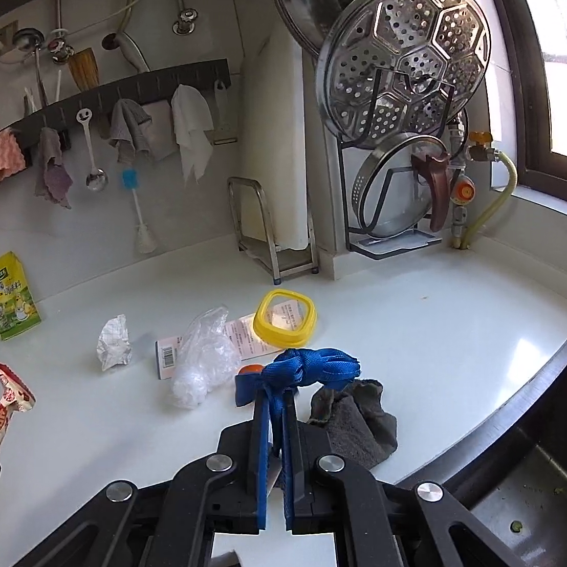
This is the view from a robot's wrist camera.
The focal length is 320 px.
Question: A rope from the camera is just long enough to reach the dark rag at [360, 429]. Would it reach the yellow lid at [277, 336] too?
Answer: no

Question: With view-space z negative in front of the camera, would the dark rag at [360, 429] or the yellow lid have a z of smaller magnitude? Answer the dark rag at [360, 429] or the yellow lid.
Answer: the dark rag

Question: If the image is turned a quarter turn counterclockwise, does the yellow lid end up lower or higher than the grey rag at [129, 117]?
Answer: higher

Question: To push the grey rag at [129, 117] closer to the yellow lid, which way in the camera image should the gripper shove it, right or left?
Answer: right

